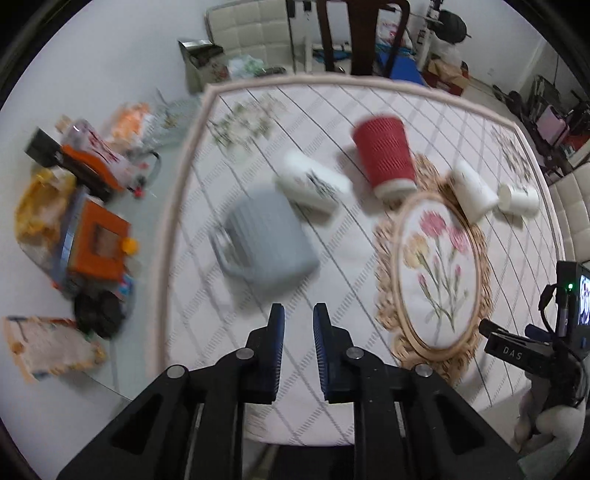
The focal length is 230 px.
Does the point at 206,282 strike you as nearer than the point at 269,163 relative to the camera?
Yes

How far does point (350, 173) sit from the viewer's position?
331 mm

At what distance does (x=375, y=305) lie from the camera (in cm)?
27.9

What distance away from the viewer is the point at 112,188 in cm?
36.4

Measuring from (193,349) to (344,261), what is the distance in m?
0.249

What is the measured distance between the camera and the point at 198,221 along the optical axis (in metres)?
0.329

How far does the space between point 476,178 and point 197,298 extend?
0.457m

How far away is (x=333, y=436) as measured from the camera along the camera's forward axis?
0.760 feet

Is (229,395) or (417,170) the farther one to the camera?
(417,170)

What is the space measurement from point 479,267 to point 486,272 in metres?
0.018

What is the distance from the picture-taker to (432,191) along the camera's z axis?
315 mm

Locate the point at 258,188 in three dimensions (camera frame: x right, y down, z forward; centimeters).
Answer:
(-6.0, -9.4, 33.5)

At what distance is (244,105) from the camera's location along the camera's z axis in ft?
1.288

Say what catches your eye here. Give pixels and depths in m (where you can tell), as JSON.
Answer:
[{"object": "red ribbed paper cup", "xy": [385, 155], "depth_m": 0.264}, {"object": "white tablecloth", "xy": [369, 266], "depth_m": 0.294}, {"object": "small white cup", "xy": [518, 199]}, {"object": "white paper cup", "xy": [474, 192], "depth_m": 0.253}, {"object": "grey handled mug", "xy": [264, 240], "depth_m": 0.245}, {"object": "white printed cup", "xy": [313, 183], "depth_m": 0.266}]

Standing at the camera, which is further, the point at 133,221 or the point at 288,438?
the point at 133,221

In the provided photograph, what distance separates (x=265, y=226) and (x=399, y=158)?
0.196m

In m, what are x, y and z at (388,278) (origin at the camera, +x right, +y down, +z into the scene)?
(0.124, 0.039, 0.287)

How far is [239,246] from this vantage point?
0.829 ft
